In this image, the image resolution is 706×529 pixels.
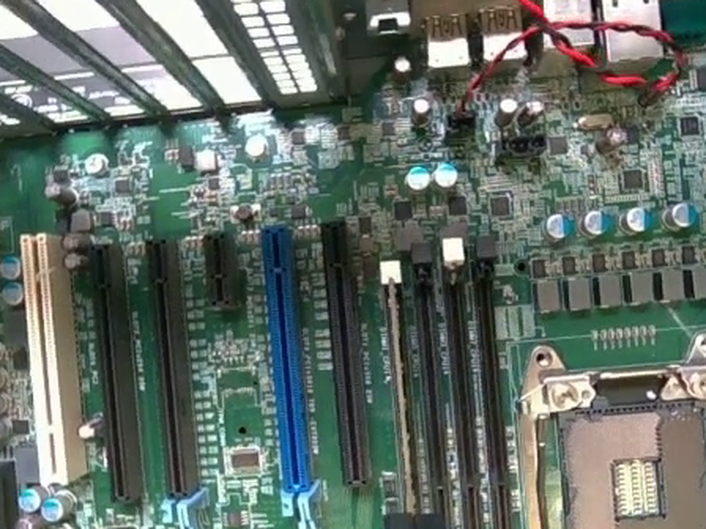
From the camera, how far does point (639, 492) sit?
8.14 inches

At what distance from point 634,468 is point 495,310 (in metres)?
0.073

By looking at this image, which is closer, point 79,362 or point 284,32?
point 284,32

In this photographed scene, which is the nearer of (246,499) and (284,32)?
(284,32)

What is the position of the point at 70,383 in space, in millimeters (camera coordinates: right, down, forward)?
(-99, 42, 216)

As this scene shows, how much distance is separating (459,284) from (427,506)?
0.255ft

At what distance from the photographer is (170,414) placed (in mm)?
213

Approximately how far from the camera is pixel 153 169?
226 mm

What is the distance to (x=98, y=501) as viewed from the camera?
220 millimetres

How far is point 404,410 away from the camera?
213 millimetres

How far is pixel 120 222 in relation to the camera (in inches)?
8.89

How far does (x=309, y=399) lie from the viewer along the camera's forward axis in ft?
0.713

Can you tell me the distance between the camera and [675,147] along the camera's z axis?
213 millimetres

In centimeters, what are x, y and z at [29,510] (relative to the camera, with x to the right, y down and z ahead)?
(-11.4, 8.7, 21.4)

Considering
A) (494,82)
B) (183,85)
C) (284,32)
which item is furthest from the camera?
(494,82)

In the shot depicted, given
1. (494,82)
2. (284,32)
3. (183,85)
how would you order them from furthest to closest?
(494,82) → (183,85) → (284,32)

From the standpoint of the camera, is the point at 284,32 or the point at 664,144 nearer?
the point at 284,32

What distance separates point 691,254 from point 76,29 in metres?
0.199

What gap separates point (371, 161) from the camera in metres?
0.221

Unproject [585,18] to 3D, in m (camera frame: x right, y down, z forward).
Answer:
(0.070, -0.074, 0.189)

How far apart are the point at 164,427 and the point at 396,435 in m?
0.081

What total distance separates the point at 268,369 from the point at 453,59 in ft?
0.401

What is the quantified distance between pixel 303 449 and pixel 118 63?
5.20 inches
